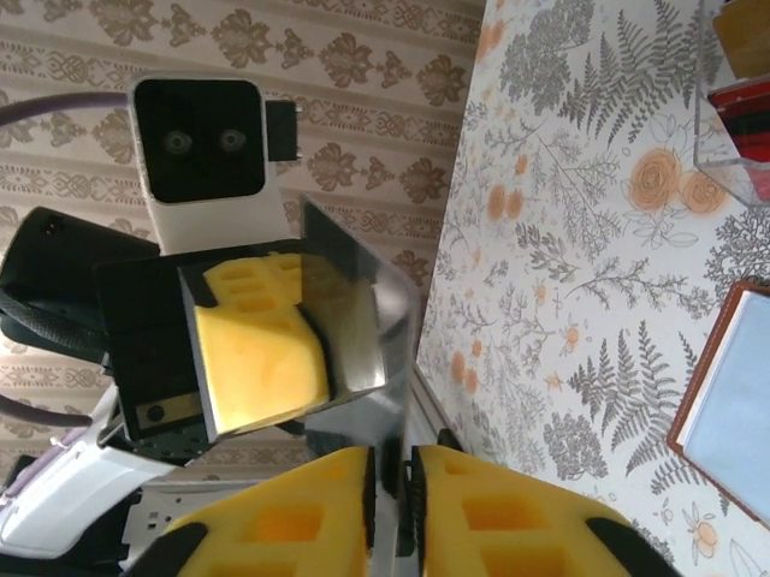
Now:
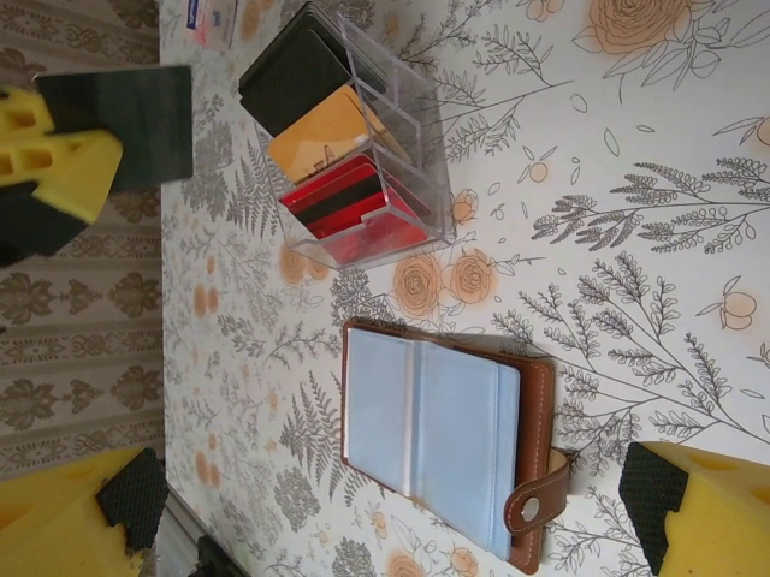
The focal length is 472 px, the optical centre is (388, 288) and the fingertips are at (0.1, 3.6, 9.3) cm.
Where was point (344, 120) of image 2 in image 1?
out of view
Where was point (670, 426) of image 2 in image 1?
out of view
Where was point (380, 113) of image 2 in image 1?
out of view
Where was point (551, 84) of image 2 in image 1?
out of view
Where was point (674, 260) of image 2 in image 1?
out of view
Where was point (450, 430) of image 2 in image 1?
out of view
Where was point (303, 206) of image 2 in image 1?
[746, 110]
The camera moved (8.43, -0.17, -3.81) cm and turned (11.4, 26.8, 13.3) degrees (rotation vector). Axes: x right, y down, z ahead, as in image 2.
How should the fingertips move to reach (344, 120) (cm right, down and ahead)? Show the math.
Same point in image 1: out of view, so can't triangulate
Estimated depth ≈ 25.3 cm
Right of the camera = (x − centre x) × depth ÷ focal length = (344 − 388) × 25.3 ÷ 472 = -2.4 cm
Down from the camera = (y − centre y) × depth ÷ focal length = (120 − 288) × 25.3 ÷ 472 = -9.0 cm
From the fingertips = (right, down, depth) − fingertips = (-2.4, -9.0, 25.3) − (0.1, 3.6, 9.3) = (-2.5, -12.6, 16.0) cm
If I closed now, would that point be between the fingertips? no
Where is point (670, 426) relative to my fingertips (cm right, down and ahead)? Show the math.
Same point in image 1: out of view, so can't triangulate
Estimated depth ≈ 18.3 cm
Right of the camera ≈ 11.1 cm
Down from the camera ≈ 5.4 cm
From the fingertips = (right, down, depth) − fingertips = (11.1, 5.4, 18.3) − (0.1, 3.6, 9.3) = (11.0, 1.8, 9.0) cm
If I closed now, would that point be between the fingertips? no
